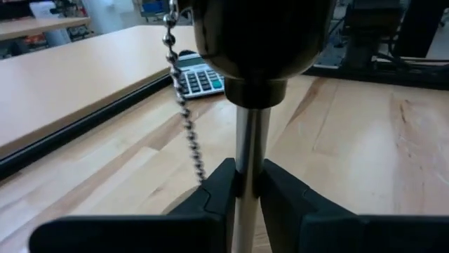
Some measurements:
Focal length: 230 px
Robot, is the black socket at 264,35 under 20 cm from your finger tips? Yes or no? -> Yes
